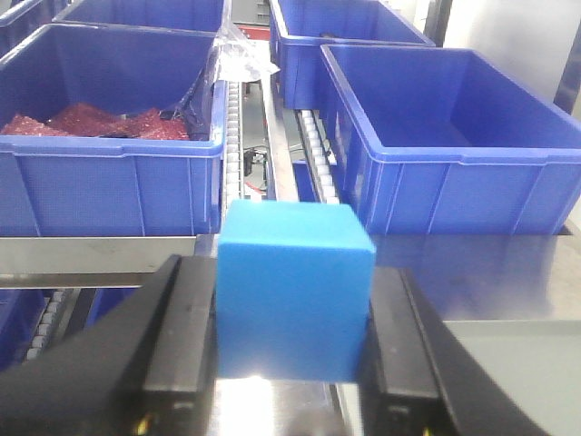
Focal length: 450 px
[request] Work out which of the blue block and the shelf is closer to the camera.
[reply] The blue block
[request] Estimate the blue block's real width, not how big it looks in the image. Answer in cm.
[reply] ~3 cm
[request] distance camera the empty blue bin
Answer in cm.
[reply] ~99 cm
